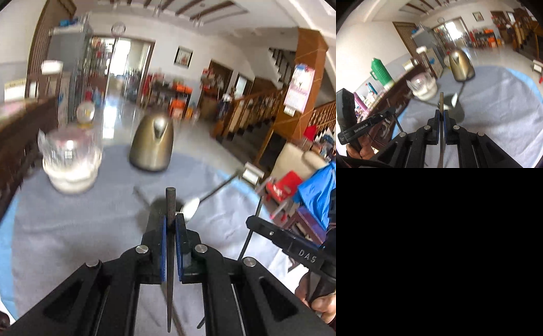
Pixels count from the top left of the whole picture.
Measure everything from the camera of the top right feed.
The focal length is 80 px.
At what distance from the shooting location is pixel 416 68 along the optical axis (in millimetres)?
835

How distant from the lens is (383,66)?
60.8cm

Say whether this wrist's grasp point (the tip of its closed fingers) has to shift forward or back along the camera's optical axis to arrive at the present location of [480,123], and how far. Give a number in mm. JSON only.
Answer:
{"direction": "forward", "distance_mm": 104}

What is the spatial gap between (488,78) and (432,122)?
44.3 cm

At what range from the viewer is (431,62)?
6.861ft

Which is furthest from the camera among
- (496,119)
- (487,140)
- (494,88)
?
(494,88)

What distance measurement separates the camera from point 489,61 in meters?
1.821

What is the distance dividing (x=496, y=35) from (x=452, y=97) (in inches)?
184.43

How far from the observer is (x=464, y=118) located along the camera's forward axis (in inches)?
11.29

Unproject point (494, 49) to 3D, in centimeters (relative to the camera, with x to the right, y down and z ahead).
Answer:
(224.7, -169.4, 237.8)

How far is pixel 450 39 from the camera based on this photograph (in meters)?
3.630

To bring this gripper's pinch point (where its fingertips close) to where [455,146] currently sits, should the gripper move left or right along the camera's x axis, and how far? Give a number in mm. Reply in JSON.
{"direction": "right", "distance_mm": 48}

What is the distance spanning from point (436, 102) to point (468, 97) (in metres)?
0.188

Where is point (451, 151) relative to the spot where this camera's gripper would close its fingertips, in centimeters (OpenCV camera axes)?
(3.5, 16.0, 7.1)

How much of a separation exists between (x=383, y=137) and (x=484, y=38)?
4.504m

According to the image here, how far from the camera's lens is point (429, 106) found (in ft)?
1.475

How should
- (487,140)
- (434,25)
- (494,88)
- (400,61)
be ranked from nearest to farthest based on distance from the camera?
(487,140)
(494,88)
(400,61)
(434,25)

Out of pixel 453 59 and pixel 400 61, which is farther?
pixel 400 61

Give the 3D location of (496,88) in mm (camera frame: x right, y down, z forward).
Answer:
(270, -13, 311)

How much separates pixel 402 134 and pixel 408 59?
247.4cm

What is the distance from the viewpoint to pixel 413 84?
0.468m

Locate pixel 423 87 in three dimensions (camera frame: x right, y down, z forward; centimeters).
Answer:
(-9.9, -1.9, 46.8)

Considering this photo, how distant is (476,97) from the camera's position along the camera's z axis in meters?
0.338

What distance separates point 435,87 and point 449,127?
47.5cm

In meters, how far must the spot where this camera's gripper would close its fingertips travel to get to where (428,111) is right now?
0.307

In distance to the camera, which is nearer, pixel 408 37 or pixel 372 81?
pixel 372 81

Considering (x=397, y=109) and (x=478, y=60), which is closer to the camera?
(x=397, y=109)
